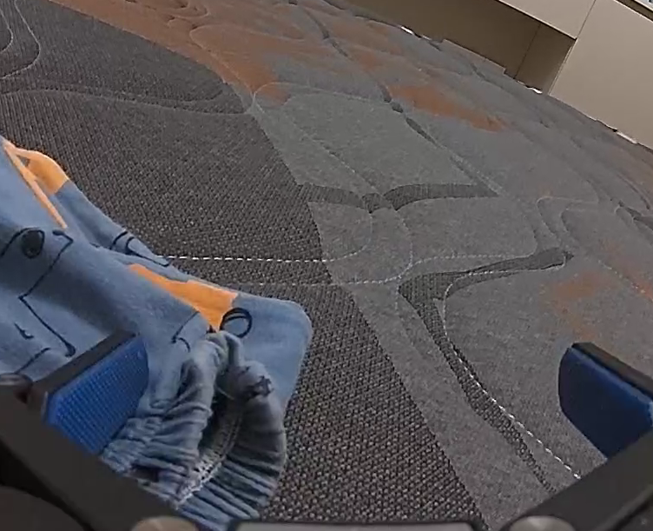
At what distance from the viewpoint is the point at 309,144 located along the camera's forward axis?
43.3 centimetres

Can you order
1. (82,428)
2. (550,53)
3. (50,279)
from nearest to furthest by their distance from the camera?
(82,428) → (50,279) → (550,53)

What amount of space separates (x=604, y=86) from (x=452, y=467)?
1.828m

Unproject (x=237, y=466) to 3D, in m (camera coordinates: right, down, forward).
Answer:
(-0.019, 0.044, 0.135)

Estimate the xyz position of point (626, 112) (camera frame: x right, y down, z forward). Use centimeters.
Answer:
(91.0, -44.8, 176.4)

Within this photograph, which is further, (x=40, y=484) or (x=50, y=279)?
(x=50, y=279)

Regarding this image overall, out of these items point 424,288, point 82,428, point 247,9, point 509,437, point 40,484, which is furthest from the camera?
point 247,9

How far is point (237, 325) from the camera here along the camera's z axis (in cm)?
19.5

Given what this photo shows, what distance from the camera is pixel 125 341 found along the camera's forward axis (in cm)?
12.5

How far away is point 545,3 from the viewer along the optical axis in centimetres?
166.2

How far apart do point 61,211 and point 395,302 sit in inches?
6.13

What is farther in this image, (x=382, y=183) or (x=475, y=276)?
(x=382, y=183)

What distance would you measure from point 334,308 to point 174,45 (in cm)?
35.0

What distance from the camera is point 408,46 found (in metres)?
1.068

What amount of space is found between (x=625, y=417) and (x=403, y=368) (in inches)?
5.67

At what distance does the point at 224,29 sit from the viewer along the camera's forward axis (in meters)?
0.634

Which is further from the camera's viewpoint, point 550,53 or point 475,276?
point 550,53

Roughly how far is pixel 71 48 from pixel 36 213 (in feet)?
0.949

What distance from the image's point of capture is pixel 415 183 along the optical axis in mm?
445

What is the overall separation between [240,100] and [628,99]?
1.654 metres

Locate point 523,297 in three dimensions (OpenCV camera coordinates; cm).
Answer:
(11.2, 2.0, 35.9)

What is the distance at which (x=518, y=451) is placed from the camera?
233 millimetres

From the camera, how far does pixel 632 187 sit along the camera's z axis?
0.823 meters
